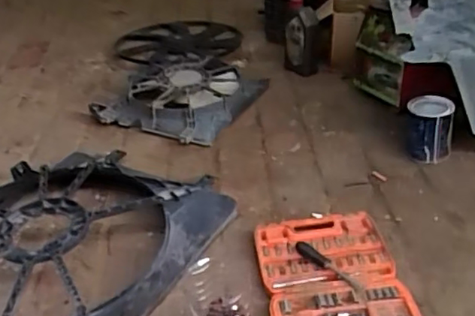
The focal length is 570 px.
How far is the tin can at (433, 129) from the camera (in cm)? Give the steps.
Edge pixels: (430, 95), (430, 164)
Real span ≈ 16.6 cm
Span in pixels = 164 - 95 = 69 px
Depth = focal length * real span / span in pixels = 570 * 16.6 / 69 = 137.1 cm
